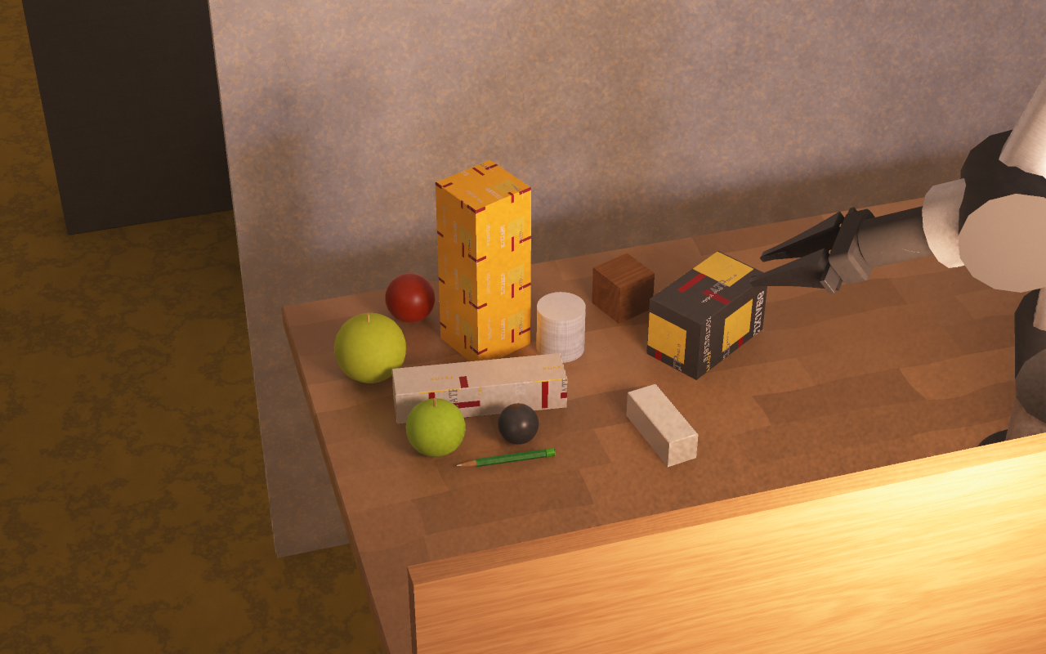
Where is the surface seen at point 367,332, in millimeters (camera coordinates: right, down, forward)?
(-166, 6, 1792)

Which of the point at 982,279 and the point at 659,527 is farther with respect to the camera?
the point at 982,279

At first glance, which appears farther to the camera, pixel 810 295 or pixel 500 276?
pixel 810 295

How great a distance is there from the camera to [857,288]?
197.6cm

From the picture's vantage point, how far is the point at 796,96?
2.404 metres

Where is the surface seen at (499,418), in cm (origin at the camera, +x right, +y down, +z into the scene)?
(-2.4, 9.5, 174.0)

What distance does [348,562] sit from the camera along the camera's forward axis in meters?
2.636

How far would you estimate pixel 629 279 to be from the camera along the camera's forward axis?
6.246 ft

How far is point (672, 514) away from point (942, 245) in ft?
1.178

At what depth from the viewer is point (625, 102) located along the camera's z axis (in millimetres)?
2326

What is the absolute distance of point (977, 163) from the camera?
56.00 inches

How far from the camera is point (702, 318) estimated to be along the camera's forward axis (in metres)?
1.799

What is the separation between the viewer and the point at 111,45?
3.144 metres

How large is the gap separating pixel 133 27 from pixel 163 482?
90.1cm

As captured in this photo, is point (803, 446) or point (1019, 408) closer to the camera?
point (1019, 408)

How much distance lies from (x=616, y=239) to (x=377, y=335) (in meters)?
0.745

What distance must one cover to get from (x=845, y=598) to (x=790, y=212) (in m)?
1.230

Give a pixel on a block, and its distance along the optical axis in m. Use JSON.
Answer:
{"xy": [623, 288], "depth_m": 1.892}
